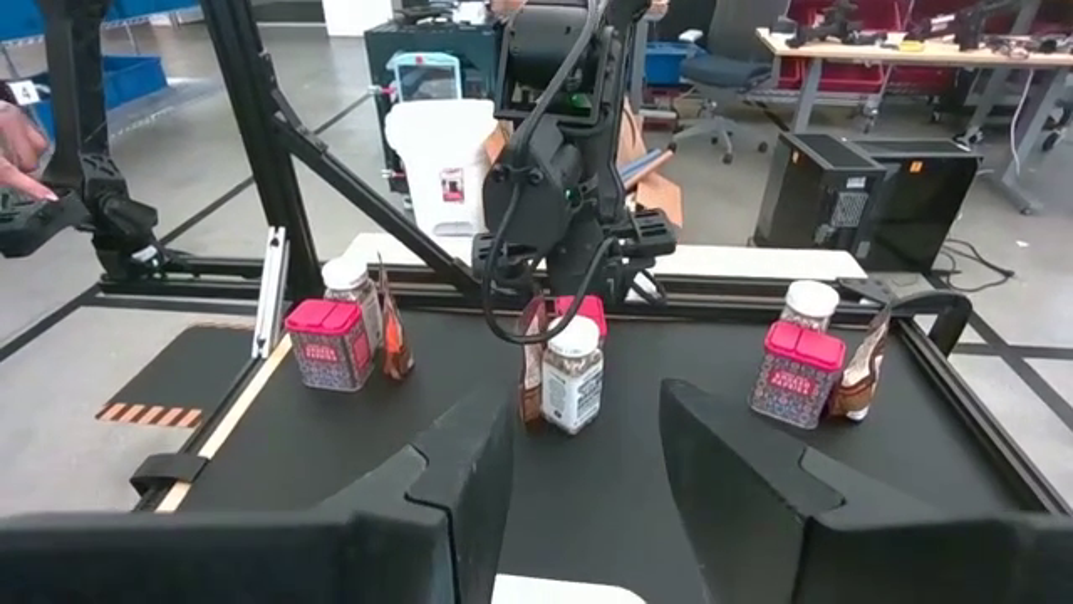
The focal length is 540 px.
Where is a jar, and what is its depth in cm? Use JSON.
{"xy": [572, 378], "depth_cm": 46.0}
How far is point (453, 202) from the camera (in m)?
2.432
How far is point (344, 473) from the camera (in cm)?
47.6
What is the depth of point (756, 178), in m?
3.319
